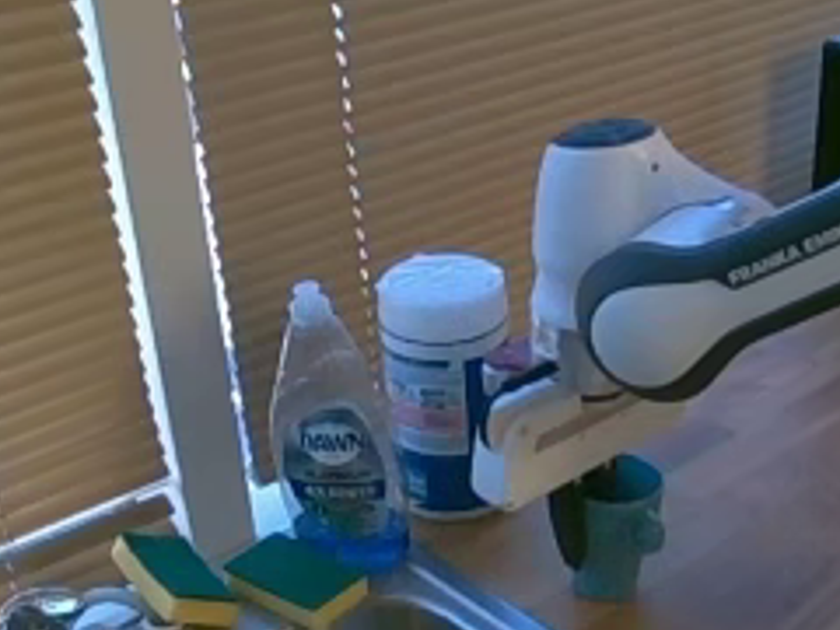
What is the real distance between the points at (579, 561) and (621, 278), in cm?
32.0
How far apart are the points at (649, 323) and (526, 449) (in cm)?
18.1
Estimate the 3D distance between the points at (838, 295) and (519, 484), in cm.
28.9
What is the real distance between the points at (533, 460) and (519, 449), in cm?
2.1
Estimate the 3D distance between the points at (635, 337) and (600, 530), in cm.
29.2
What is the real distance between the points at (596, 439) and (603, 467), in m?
0.040
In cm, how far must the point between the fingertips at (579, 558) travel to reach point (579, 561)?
1.9
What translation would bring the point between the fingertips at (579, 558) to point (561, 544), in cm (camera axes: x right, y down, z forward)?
-1.4, -1.3, -2.1
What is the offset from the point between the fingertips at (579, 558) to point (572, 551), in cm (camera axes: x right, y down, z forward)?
-0.6, -0.8, -2.7
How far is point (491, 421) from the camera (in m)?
0.947
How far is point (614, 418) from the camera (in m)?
1.024
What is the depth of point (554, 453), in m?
0.988
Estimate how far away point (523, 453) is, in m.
0.961
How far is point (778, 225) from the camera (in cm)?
77.8
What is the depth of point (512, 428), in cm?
94.8
